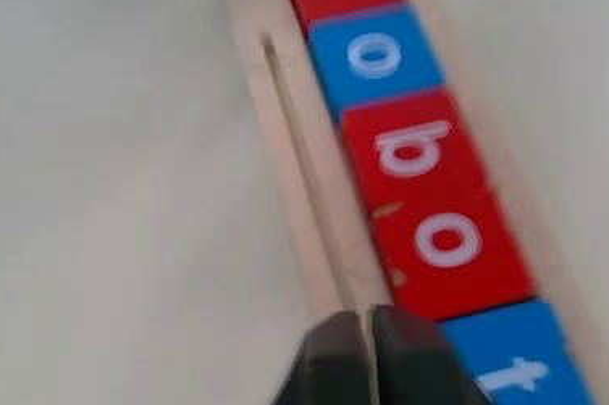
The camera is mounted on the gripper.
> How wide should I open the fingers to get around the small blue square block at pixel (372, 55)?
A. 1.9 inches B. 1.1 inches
B. 1.1 inches
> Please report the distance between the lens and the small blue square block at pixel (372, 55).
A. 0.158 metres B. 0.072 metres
A. 0.158 metres
